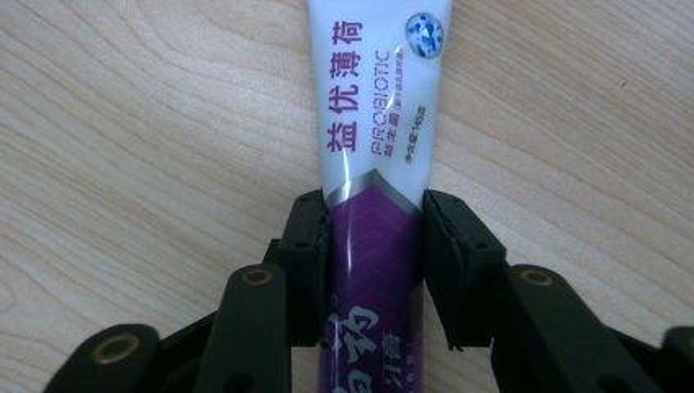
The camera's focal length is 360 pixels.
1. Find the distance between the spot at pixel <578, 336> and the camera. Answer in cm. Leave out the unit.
5.3
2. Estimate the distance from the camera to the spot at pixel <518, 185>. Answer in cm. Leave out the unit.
11.5
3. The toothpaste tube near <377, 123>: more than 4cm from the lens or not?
Yep.
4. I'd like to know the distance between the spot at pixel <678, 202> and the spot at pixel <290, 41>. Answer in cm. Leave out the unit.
13.7
